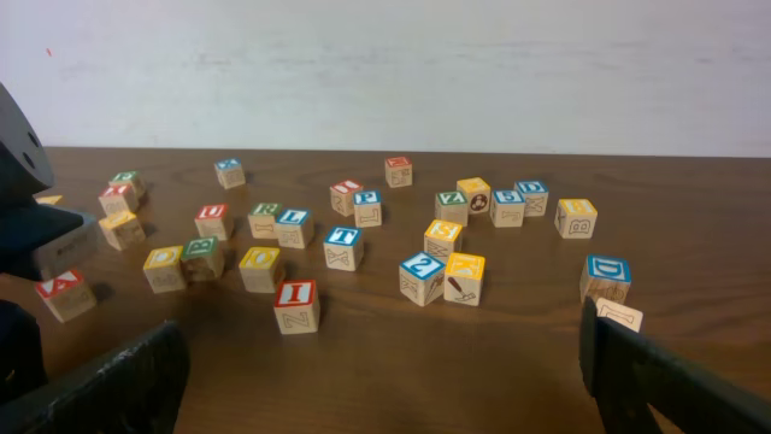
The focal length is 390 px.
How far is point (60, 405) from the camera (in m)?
0.061
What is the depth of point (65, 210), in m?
0.230
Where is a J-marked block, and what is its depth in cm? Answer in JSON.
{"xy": [606, 277], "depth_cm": 31.7}
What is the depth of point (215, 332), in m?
0.321
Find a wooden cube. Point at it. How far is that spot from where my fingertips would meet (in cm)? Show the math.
Where the fingertips would meet: at (381, 359), depth ~ 9.5 cm
Wooden cube: at (295, 308), depth ~ 30.0 cm
Forward = object depth - fingertip depth = 30.0 - 9.5 = 20.5 cm
Right of the fingertips ~ -6.6 cm
Down from the fingertips ~ 3.6 cm
Total distance = sqrt(forward**2 + right**2 + down**2) = sqrt(20.5**2 + (-6.6)**2 + 3.6**2) = 21.8 cm
